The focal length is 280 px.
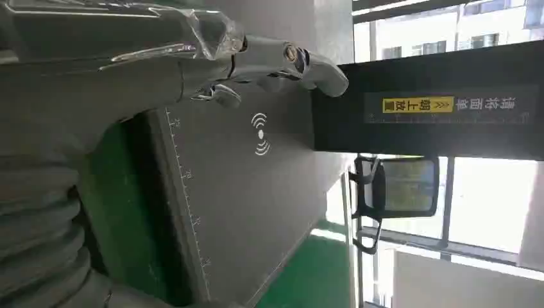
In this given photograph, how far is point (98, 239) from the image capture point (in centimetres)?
22.3

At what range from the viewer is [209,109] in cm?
28.2

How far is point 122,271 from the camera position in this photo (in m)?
0.24

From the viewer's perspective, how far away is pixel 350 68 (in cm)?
41.4
